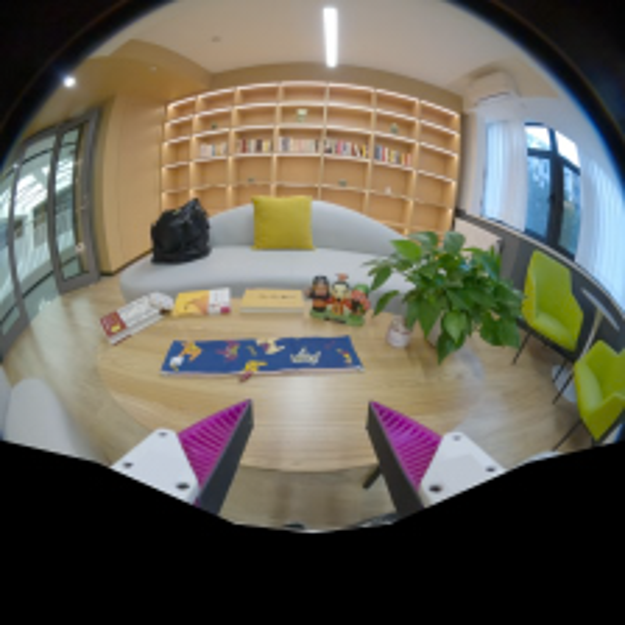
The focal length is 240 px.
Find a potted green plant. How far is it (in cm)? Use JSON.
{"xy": [447, 285], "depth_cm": 49.4}
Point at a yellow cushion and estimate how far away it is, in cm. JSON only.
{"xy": [283, 221], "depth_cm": 152.0}
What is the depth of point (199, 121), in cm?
209.2
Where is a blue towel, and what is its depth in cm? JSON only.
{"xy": [260, 355], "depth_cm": 59.1}
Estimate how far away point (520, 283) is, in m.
1.75
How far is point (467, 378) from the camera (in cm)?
56.1
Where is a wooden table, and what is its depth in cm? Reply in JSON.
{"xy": [294, 414], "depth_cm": 45.6}
